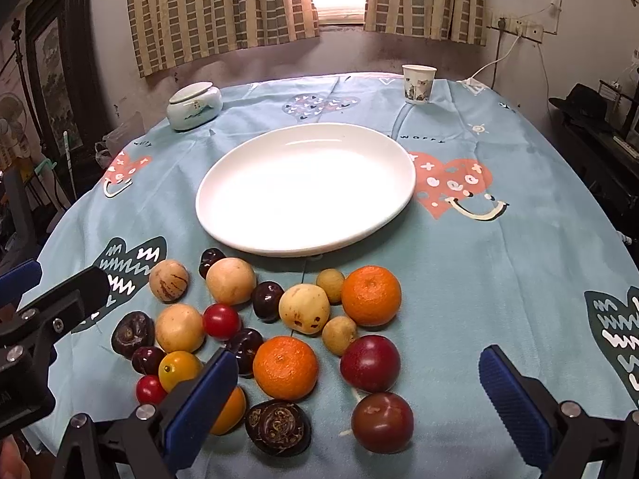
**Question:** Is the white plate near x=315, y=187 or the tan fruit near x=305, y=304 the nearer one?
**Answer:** tan fruit

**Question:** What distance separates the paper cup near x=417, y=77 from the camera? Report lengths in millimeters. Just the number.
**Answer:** 490

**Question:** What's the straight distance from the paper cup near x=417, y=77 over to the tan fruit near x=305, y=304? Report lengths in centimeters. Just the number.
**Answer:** 52.5

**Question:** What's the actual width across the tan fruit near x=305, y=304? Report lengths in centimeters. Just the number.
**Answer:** 3.8

